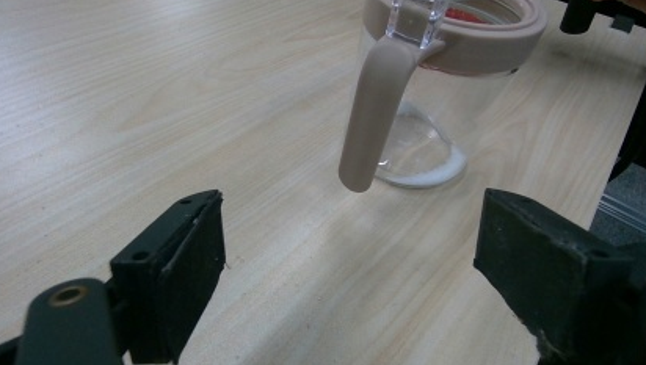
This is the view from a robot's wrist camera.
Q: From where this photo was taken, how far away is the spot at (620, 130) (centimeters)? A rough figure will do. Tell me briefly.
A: The scene depth at the spot at (620, 130) is 26 centimeters.
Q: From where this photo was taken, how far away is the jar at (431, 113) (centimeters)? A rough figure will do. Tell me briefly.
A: The scene depth at the jar at (431, 113) is 16 centimeters.
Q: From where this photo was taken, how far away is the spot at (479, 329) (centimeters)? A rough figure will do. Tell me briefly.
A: The scene depth at the spot at (479, 329) is 15 centimeters.
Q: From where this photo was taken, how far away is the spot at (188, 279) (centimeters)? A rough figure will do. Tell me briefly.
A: The scene depth at the spot at (188, 279) is 7 centimeters.
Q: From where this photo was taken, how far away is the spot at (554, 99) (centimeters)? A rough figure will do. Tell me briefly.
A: The scene depth at the spot at (554, 99) is 28 centimeters.
